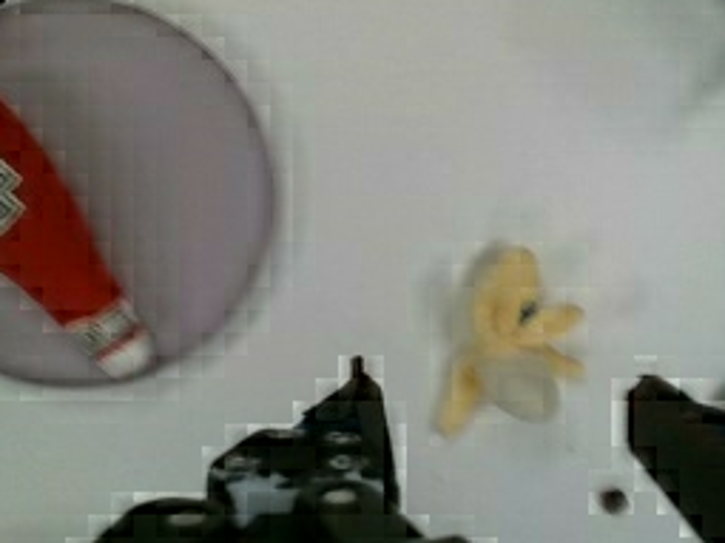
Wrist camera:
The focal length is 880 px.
How far does the surface at (89, 206) lie from the point of view of this shot?
=> 490mm, roughly.
If you measured straight from the banana near (507, 334) to the surface at (123, 214) with a ruler, what would you get?
=> 239mm
Estimate how far from the lens the banana near (507, 334) is.
=> 539mm, roughly.
Checking: how far is the surface at (123, 214) from my camera right now?
=> Roughly 494mm.
